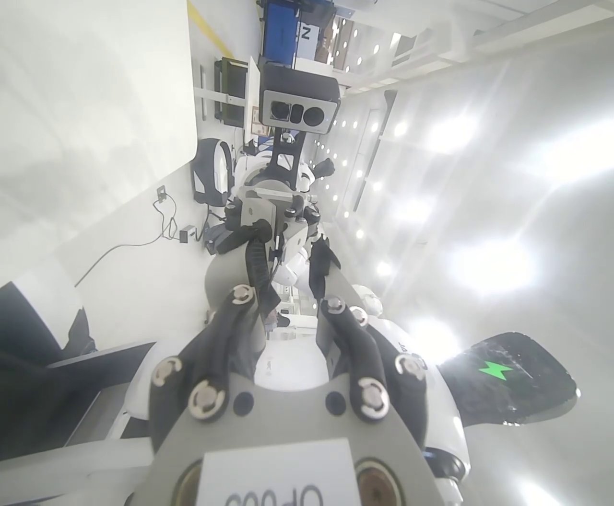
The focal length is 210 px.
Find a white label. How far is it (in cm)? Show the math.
Location: (275, 471)
Opposite edges: (200, 471), (354, 471)
Size in pixels = 354 − 200 = 154 px
Physical size ≈ 3.3 cm
Distance = focal length × physical size / size in pixels = 210 × 3.3 / 154 = 4.5 cm
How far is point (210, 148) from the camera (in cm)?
209.4
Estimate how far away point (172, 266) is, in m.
2.045
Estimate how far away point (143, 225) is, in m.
1.516
